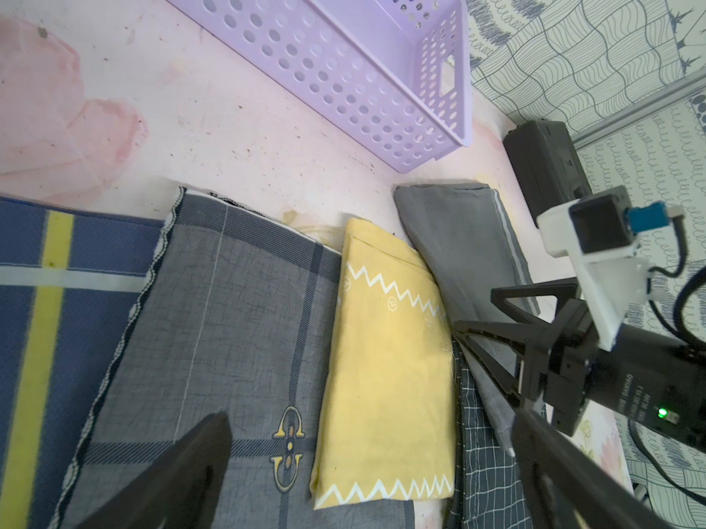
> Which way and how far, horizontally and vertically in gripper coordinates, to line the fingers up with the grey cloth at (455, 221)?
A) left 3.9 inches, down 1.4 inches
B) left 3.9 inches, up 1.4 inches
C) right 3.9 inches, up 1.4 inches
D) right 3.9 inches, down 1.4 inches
D) right 3.9 inches, down 1.4 inches
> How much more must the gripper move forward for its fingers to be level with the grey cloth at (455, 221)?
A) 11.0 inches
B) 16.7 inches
A) 11.0 inches
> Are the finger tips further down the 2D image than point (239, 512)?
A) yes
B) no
B) no
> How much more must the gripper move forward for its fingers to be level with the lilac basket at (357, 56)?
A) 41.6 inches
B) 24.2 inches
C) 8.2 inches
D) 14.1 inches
C) 8.2 inches
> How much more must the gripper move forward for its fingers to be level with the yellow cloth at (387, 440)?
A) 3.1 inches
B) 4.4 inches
A) 3.1 inches
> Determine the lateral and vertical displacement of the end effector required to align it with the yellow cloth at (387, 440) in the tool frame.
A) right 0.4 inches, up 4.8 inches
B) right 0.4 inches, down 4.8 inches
B) right 0.4 inches, down 4.8 inches
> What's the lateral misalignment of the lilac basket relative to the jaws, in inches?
left 0.5 inches
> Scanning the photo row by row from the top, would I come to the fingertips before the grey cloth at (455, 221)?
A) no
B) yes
A) no
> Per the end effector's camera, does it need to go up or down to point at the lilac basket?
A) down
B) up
B) up
